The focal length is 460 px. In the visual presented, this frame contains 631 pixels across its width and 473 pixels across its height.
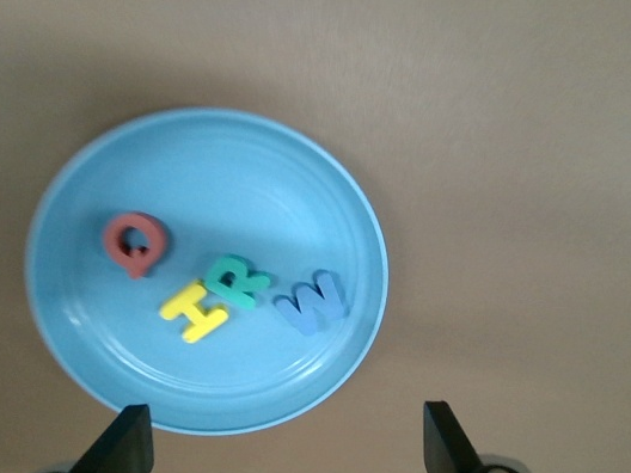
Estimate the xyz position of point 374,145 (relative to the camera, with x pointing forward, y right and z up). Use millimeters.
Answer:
(266, 34, 53)

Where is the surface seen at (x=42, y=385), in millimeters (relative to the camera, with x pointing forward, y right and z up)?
(290, -173, -94)

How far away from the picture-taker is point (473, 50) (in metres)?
0.256

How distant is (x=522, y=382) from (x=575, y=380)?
4.1cm

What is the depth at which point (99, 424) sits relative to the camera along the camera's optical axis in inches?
11.93

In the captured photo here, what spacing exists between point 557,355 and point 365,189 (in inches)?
7.40

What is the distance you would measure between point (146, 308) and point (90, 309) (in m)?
0.031

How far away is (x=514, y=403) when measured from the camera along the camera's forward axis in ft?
1.088

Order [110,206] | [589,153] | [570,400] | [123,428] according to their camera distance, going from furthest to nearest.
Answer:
[570,400], [589,153], [110,206], [123,428]

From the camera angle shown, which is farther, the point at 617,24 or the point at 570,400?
the point at 570,400

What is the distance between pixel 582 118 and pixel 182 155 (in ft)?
0.769

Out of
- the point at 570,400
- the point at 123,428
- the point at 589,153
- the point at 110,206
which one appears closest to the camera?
the point at 123,428

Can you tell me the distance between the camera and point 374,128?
0.263 m

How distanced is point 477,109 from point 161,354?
239mm

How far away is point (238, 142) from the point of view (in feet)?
0.820

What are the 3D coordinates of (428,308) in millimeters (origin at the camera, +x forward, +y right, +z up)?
(301, 74, -47)

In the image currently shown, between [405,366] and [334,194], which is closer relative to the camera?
[334,194]

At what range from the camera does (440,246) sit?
289mm

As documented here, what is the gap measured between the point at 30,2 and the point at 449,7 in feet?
0.701

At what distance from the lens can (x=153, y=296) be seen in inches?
10.84

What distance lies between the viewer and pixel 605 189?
0.289 m

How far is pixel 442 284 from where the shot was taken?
297 millimetres
